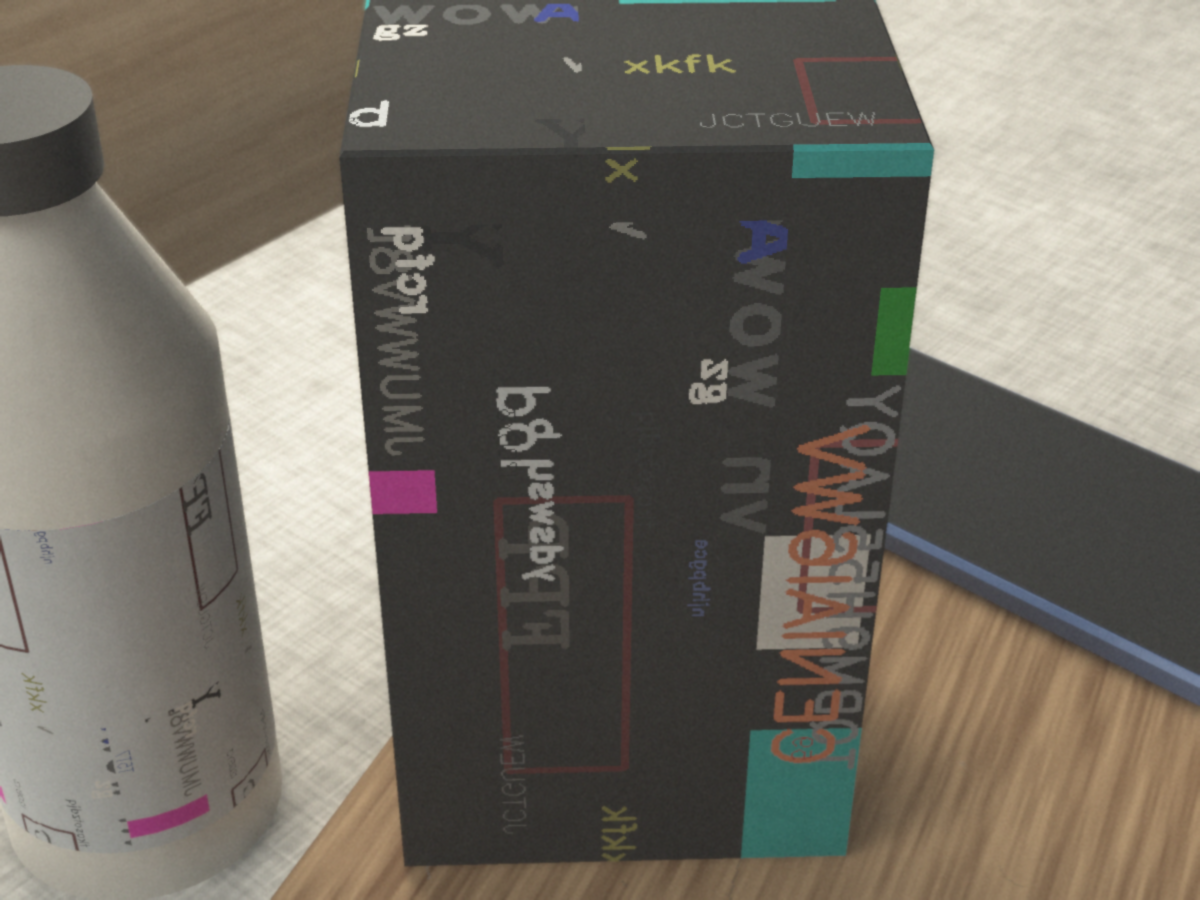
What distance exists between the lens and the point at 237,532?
1.155 ft

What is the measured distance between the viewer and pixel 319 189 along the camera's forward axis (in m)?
0.709

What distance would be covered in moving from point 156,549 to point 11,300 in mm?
53

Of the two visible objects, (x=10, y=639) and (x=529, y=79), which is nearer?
(x=529, y=79)

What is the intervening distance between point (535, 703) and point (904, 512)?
5.78 inches

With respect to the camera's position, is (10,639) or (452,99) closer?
(452,99)

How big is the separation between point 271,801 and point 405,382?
5.07 inches

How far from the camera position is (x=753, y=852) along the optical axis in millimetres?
381

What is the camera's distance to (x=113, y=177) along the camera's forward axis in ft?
2.054

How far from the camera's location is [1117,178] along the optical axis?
2.070 feet

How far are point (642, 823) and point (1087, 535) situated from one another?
0.151m

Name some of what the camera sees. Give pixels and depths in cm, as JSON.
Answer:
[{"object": "box", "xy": [630, 412], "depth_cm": 31.2}]

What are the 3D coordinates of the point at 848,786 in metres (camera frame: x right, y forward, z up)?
(0.051, 0.370, -0.069)

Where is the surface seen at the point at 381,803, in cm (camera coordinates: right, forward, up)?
(-4.8, 39.5, -7.7)

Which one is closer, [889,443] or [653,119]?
[653,119]

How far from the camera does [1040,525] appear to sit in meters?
0.460

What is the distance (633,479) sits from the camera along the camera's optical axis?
12.62 inches

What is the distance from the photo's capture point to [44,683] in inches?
13.38
